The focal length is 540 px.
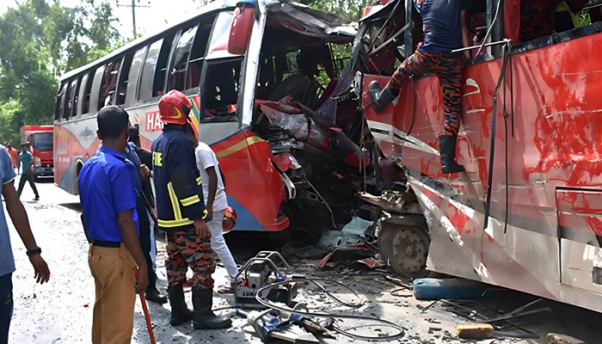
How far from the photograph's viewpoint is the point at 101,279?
10.5 ft

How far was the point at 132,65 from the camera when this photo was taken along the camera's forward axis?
9406 mm

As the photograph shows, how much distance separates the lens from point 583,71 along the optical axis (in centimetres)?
338

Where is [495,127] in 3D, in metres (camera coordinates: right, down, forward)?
(1.48, -0.34, 4.08)

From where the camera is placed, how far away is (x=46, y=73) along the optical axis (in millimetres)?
38094

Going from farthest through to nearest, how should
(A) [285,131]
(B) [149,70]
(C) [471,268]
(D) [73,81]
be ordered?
1. (D) [73,81]
2. (B) [149,70]
3. (A) [285,131]
4. (C) [471,268]

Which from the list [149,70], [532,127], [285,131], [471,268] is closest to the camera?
[532,127]

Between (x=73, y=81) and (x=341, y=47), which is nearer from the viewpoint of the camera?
(x=341, y=47)

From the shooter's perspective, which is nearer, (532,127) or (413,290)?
(532,127)

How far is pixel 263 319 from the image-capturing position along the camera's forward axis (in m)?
4.22

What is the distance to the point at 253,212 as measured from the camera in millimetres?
6488

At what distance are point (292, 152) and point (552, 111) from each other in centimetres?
357

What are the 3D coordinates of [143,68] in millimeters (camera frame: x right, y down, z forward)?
(-2589, -1700, 8836)

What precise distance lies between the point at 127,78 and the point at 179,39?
90.3 inches

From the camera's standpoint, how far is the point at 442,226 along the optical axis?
15.8 ft

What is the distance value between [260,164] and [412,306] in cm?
248

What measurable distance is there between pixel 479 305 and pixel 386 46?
278cm

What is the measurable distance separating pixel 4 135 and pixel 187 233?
43.3 metres

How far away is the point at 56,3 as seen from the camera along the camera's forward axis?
36.6 meters

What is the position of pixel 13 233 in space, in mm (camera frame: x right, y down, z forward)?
(-5249, 1122, 9828)

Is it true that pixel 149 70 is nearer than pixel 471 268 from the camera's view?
No

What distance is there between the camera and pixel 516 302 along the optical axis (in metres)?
4.80

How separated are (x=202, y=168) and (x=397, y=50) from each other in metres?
2.46
